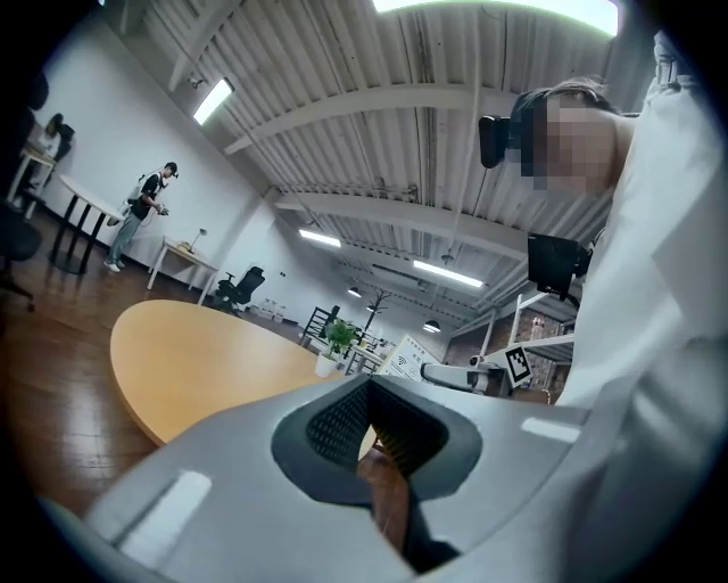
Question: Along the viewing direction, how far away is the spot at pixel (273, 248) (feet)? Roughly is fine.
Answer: 14

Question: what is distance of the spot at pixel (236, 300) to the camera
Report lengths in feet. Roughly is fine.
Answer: 10

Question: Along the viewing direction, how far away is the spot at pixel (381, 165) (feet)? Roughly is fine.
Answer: 7

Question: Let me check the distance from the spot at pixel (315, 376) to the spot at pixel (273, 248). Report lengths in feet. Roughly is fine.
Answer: 15

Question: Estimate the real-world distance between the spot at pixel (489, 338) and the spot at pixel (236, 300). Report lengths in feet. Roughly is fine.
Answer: 18

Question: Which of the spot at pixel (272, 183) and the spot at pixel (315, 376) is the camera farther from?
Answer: spot at pixel (272, 183)

